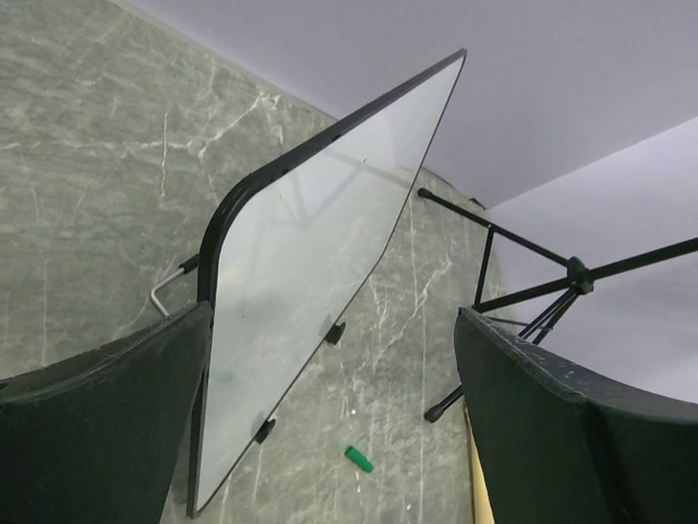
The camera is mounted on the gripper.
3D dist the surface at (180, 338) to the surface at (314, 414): 37.9 centimeters
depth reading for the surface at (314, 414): 47.1 centimeters
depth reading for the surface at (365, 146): 26.4 centimeters
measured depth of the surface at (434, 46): 62.5 centimeters
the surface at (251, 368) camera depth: 26.6 centimeters
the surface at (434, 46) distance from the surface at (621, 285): 63.8 centimeters
